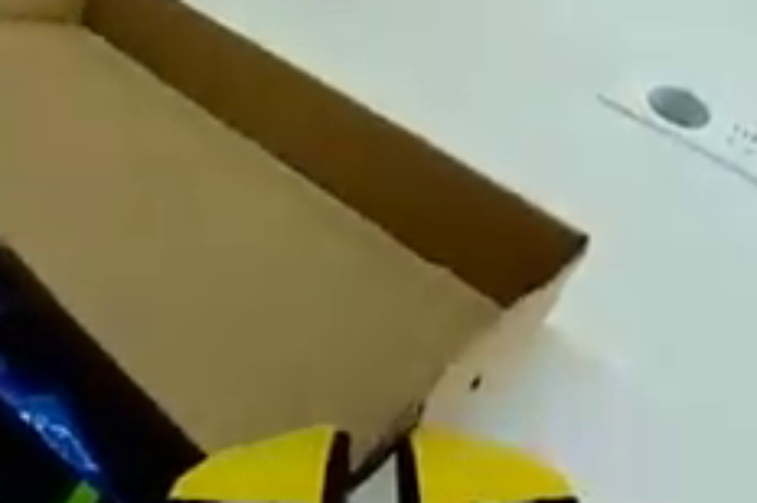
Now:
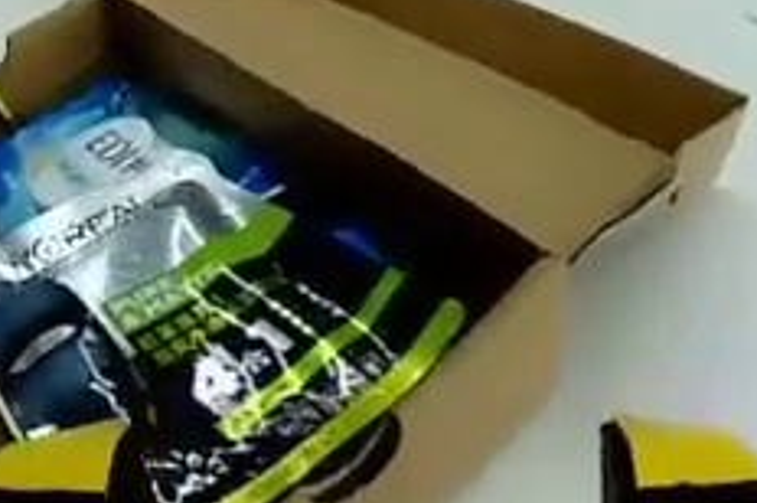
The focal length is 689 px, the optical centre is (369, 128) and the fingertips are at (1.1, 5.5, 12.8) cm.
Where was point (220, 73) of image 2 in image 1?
out of view
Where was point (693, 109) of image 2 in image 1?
[520, 243]
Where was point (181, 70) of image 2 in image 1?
out of view
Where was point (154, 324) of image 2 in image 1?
out of view
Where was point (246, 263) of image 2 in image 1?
out of view
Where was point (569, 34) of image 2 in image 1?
[372, 129]
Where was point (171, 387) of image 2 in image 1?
out of view
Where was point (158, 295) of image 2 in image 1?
out of view
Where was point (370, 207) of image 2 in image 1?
[72, 374]
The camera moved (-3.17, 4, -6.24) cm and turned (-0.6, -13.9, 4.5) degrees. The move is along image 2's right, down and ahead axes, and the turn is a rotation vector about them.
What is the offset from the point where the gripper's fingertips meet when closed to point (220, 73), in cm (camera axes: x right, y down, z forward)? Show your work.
Match in image 1: out of view, so can't triangulate
Depth ~ 28.5 cm
Right of the camera = (x - centre x) * depth / focal length = (220 - 369) * 28.5 / 689 = -6.2 cm
Down from the camera = (y - centre y) * depth / focal length = (73 - 128) * 28.5 / 689 = -2.3 cm
From the fingertips = (right, down, depth) - fingertips = (-6.2, -2.3, 28.5) - (1.1, 5.5, 12.8) = (-7.3, -7.8, 15.7) cm
Between the fingers? no
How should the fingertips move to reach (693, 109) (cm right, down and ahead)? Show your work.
Match in image 1: (520, 243)
Lens distortion: large, but it mostly cancels out here
Without the rotation = (520, 243) rotated by (0.6, 13.9, -4.5) degrees = (718, 225)
Shift in y = 225 - 109 = 116 px
Pixels from centre = 225 - 128 = 97 px
Depth = (focal length * move down - pixels from centre * move ahead) / shift = (689 * 4 - 97 * (-6.24)) / 116 = (2756 - (-605.28)) / 116 = 3361.28 / 116 = 29.0 cm
Right of the camera ~ 14.8 cm
Down from the camera ~ -0.9 cm
From the fingertips = (right, down, depth) - fingertips = (14.8, -0.9, 29.0) - (1.1, 5.5, 12.8) = (13.7, -6.4, 16.2) cm
Between the fingers? no
